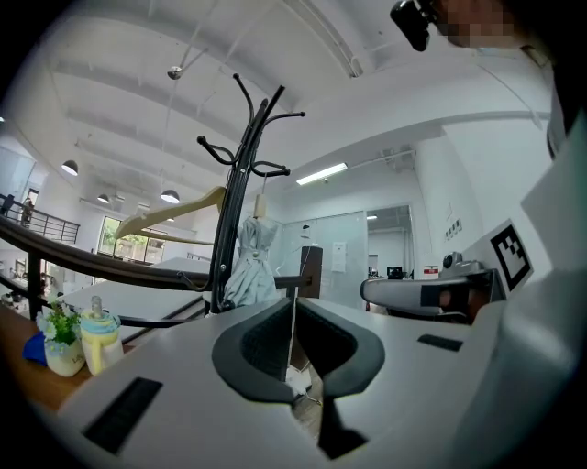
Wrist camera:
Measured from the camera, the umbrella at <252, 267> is 27cm away.
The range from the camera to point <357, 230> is 282cm.
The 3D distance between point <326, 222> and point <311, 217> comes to 42cm.
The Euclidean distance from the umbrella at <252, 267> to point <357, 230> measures 295cm.
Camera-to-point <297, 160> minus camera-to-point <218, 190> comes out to 125cm.
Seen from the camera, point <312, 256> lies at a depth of 119cm.
